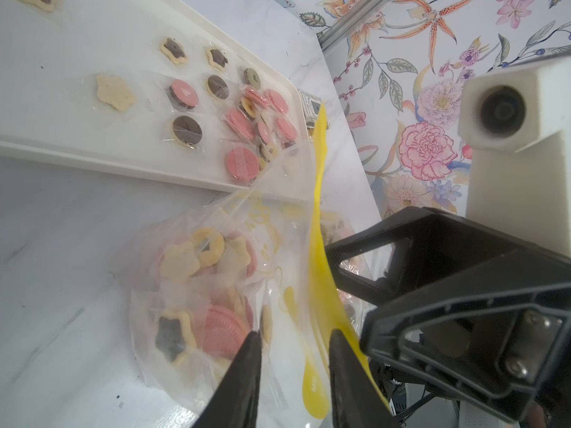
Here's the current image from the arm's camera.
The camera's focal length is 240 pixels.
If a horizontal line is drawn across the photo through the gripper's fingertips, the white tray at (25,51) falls above it.
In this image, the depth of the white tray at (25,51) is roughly 18.0 cm.
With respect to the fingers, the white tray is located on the left.
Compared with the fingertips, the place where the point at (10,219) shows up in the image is higher.
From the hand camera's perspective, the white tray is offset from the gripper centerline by 10.6 cm up.
